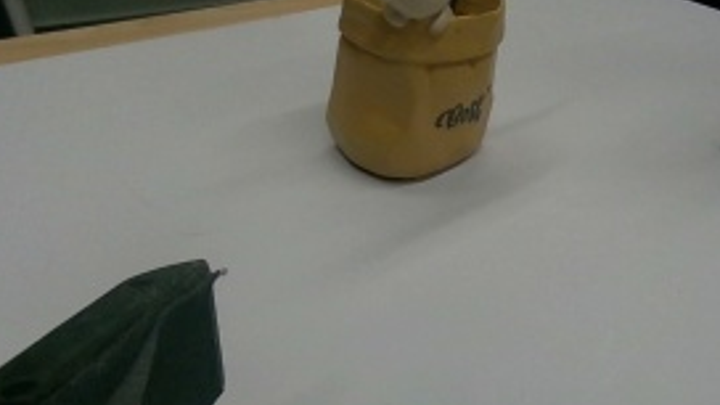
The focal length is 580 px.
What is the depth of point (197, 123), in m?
0.307
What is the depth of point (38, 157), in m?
0.271
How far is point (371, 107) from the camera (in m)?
0.262
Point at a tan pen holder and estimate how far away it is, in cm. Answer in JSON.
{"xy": [408, 104], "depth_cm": 25.6}
